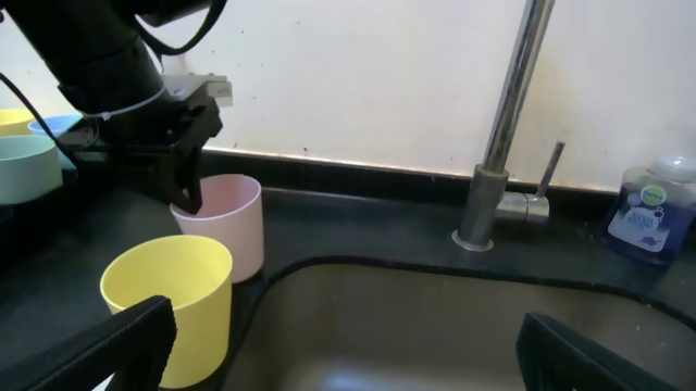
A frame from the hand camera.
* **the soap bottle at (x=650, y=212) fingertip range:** 17.0 inches.
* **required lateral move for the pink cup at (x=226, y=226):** Left.
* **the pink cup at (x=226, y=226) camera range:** 11.6 inches.
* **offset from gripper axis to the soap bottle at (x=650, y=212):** Right by 12.7 inches, then down by 4.7 inches.
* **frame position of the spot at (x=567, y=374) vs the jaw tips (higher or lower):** Lower.
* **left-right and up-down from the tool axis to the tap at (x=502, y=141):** Right by 6.0 inches, then down by 1.8 inches.
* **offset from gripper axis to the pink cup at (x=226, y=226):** Left by 4.0 inches, then down by 3.4 inches.
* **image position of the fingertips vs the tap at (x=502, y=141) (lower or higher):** Lower.
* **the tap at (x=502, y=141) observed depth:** 14.0 inches.
